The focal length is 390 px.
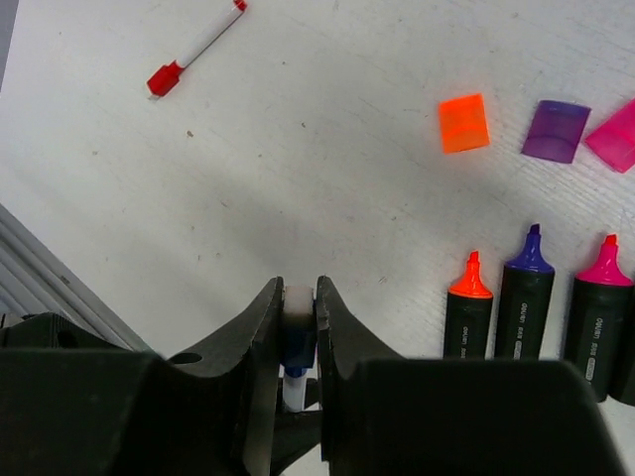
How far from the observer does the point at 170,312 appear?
0.37 meters

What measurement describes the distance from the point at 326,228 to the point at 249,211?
6.9 cm

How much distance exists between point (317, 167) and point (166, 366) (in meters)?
0.26

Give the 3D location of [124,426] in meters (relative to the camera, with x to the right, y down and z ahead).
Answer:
(-0.016, 0.015, 0.031)

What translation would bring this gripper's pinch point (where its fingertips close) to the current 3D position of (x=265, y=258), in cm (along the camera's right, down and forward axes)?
(-3.6, -0.5, 16.7)

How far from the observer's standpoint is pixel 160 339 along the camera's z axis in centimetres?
37.9

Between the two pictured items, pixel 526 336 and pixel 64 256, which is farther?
pixel 64 256

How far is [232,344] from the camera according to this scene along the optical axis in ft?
0.28

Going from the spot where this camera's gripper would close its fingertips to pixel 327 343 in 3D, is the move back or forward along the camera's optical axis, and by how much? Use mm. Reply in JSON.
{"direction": "back", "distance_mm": 64}

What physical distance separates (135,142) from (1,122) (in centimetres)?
20.4

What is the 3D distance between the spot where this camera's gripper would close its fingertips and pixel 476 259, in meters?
0.14

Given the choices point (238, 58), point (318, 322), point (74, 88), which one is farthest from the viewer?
point (74, 88)

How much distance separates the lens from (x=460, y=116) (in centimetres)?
23.2

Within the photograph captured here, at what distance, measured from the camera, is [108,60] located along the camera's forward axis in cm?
35.1

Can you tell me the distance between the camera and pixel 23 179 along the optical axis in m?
0.43

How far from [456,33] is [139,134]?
27.4 centimetres

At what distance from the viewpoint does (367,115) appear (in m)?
0.27

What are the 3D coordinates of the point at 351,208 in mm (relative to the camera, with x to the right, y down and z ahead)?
(24, -25, 280)

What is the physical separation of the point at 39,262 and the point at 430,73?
473mm

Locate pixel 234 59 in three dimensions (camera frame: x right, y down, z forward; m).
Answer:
(-0.064, -0.143, 0.299)

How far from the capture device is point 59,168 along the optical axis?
15.79 inches

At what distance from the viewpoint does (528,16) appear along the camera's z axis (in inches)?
8.65

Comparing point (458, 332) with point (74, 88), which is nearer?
point (458, 332)

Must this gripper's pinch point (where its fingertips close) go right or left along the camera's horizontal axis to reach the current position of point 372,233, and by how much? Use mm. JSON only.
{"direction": "right", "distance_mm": 45}

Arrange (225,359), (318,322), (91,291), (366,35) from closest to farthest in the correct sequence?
(225,359) → (318,322) → (366,35) → (91,291)

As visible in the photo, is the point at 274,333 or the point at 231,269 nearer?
the point at 274,333

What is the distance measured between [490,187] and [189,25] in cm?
26.4
